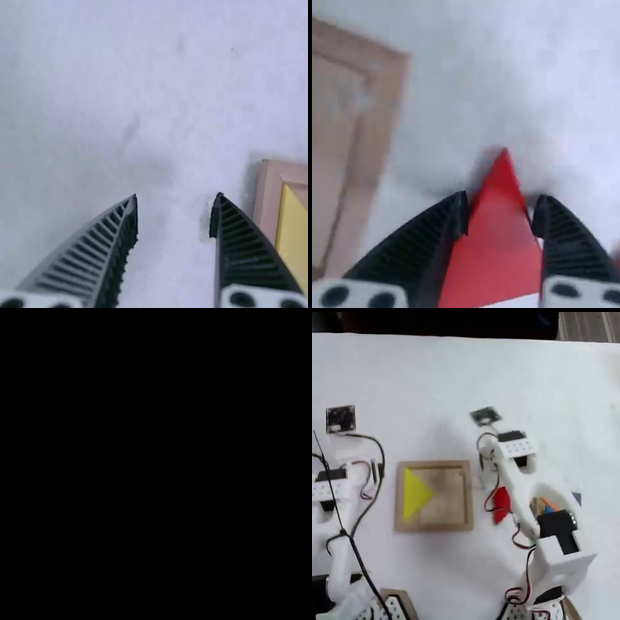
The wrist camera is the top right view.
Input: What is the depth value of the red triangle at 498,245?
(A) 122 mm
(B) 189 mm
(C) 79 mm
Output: (A)
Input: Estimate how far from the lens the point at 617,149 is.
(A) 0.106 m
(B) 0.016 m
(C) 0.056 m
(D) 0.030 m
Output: (A)
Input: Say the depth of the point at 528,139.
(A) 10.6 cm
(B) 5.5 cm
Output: (A)
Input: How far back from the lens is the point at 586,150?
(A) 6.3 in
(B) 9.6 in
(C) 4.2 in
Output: (C)
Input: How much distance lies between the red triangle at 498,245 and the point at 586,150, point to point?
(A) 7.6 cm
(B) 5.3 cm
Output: (B)
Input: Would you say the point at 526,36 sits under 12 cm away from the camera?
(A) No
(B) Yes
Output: (B)
